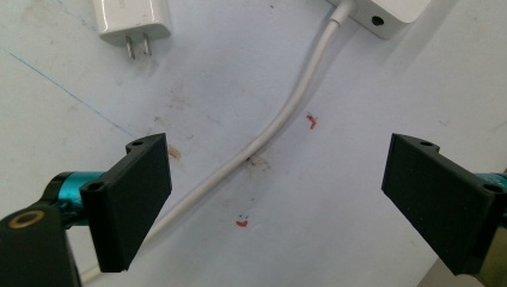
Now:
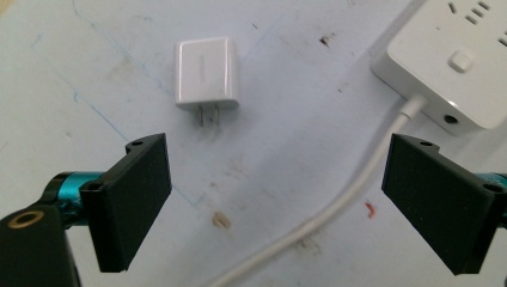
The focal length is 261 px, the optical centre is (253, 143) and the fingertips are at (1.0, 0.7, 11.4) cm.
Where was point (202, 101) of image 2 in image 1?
[126, 28]
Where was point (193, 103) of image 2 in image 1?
[117, 32]
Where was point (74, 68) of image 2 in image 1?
out of view
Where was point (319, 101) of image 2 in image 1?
[253, 19]
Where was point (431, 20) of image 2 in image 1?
out of view
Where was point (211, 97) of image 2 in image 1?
[135, 23]
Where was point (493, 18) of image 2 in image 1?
out of view
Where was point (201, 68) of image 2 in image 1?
out of view
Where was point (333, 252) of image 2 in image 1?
[280, 166]
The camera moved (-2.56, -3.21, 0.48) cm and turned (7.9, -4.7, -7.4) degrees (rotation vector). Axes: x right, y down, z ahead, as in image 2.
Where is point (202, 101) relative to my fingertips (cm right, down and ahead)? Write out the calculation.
In image 1: (126, 28)
Lens distortion: small
Without the rotation = (126, 28) rotated by (-7.9, 4.7, 7.4) degrees = (169, 59)
Parallax in y = 59 - 101 = -42 px
Pixels from centre = 59 - 143 = -84 px
Depth = (focal length * move down - pixels from centre * move ahead) / parallax = (261 * (-3.21) - (-84) * 0.48) / (-42) = (-837.81 - (-40.32)) / (-42) = -797.49 / (-42) = 19.0 cm
Right of the camera = (x - centre x) * depth / focal length = (202 - 253) * 19.0 / 261 = -3.7 cm
Down from the camera = (y - centre y) * depth / focal length = (101 - 143) * 19.0 / 261 = -3.1 cm
Offset = (right, down, depth) - fingertips = (-3.7, -3.1, 19.0) - (1.0, 0.7, 11.4) = (-4.7, -3.8, 7.6) cm
Would the fingertips close on that exact spot? no
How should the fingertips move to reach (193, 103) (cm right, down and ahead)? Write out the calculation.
In image 1: (117, 32)
Lens distortion: small
Without the rotation = (117, 32) rotated by (-7.9, 4.7, 7.4) degrees = (161, 62)
Parallax in y = 62 - 103 = -41 px
Pixels from centre = 62 - 143 = -81 px
Depth = (focal length * move down - pixels from centre * move ahead) / parallax = (261 * (-3.21) - (-81) * 0.48) / (-41) = (-837.81 - (-38.88)) / (-41) = -798.93 / (-41) = 19.5 cm
Right of the camera = (x - centre x) * depth / focal length = (193 - 253) * 19.5 / 261 = -4.5 cm
Down from the camera = (y - centre y) * depth / focal length = (103 - 143) * 19.5 / 261 = -3.0 cm
Offset = (right, down, depth) - fingertips = (-4.5, -3.0, 19.5) - (1.0, 0.7, 11.4) = (-5.5, -3.7, 8.1) cm
Would the fingertips close on that exact spot? no
